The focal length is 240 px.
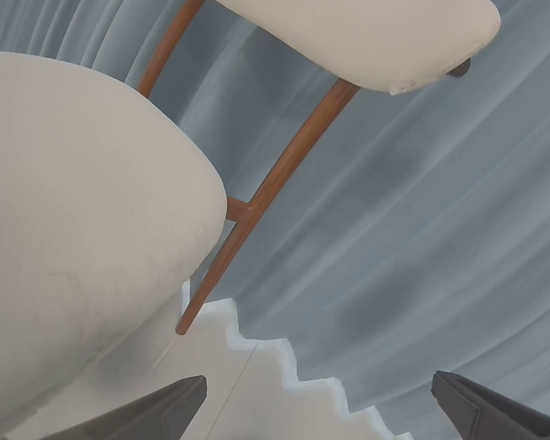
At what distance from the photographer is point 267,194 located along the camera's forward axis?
352 millimetres

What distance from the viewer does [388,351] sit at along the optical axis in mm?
574

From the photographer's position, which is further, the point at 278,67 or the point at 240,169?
the point at 240,169

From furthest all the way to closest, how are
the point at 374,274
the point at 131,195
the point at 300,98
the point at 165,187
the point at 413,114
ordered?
1. the point at 374,274
2. the point at 300,98
3. the point at 413,114
4. the point at 165,187
5. the point at 131,195

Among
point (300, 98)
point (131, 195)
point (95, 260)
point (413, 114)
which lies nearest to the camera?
point (95, 260)

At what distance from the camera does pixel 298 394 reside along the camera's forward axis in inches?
23.08

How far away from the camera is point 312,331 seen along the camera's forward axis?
627 mm

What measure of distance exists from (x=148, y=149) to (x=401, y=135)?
40.2 centimetres

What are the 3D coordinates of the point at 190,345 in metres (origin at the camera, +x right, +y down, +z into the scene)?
(-0.216, 0.297, 0.540)

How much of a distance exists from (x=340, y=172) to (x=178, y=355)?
1.791 ft

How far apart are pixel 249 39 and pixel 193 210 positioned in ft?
1.159

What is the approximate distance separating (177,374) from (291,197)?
46.0cm

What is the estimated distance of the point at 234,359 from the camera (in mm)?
576

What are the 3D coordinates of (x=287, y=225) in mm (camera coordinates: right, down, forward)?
(27, 12, 550)

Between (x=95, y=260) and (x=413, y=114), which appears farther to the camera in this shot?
(x=413, y=114)

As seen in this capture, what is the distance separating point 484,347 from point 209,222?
630 millimetres

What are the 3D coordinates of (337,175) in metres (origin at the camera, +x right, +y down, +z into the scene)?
(0.126, -0.093, 0.493)

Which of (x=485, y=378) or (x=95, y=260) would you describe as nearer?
(x=95, y=260)

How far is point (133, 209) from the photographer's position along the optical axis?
0.163 metres

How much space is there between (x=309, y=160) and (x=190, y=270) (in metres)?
0.307

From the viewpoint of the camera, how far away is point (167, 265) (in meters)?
0.160

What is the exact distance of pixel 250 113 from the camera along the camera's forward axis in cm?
48.3

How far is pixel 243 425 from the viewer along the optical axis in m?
0.445
